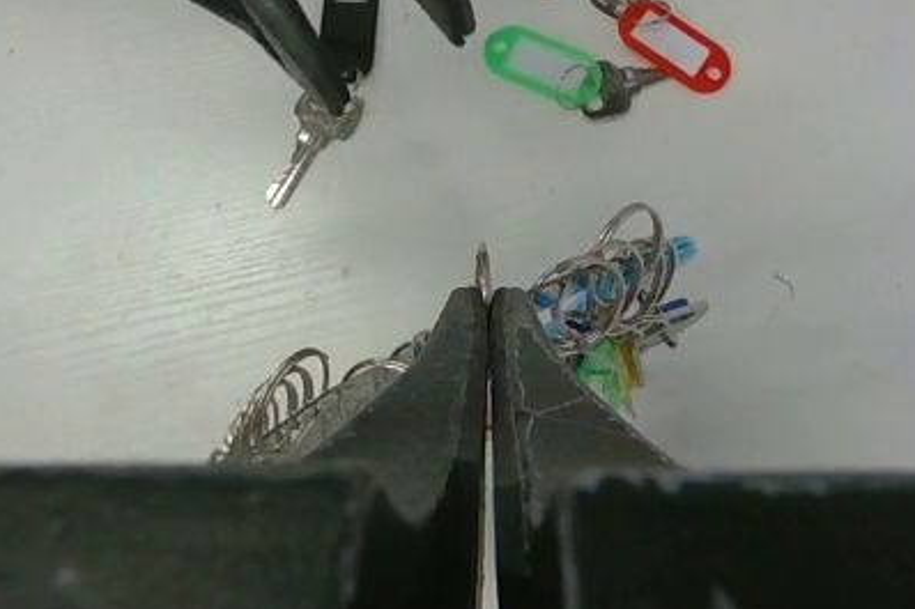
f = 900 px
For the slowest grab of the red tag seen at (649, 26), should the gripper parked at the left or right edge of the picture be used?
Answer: Left
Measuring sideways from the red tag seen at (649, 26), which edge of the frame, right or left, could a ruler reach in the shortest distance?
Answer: Right
